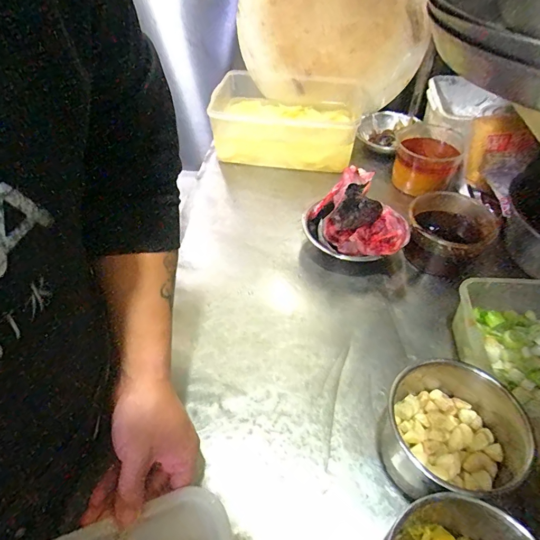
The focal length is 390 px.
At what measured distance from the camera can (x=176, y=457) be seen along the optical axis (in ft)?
1.24

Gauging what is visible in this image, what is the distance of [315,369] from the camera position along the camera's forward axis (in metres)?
0.53

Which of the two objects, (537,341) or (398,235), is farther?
(398,235)

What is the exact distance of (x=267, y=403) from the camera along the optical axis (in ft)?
1.60

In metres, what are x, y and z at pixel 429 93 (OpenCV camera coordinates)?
(0.364, -0.403, 0.891)

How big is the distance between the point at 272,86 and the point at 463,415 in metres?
0.82

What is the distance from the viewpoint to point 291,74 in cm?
92.6

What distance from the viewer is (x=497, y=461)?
1.319 feet

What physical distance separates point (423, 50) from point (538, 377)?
2.468 feet

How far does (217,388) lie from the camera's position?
50.1cm

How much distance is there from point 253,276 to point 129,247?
29.2 cm

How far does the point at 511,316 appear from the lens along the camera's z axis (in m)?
0.53

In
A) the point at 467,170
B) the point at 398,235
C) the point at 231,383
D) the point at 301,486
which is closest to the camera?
the point at 301,486

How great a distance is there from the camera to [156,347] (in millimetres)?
377

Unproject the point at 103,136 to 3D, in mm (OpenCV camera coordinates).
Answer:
(-141, -113, 330)

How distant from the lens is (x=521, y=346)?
0.51m

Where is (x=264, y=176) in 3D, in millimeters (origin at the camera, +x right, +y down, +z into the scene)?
(-11, -202, 845)

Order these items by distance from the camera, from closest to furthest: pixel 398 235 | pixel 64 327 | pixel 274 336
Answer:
1. pixel 64 327
2. pixel 274 336
3. pixel 398 235

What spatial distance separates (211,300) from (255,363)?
130mm

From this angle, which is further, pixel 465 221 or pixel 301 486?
pixel 465 221

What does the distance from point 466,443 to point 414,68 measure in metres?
0.85

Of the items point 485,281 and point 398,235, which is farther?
point 398,235

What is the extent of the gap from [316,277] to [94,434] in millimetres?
404
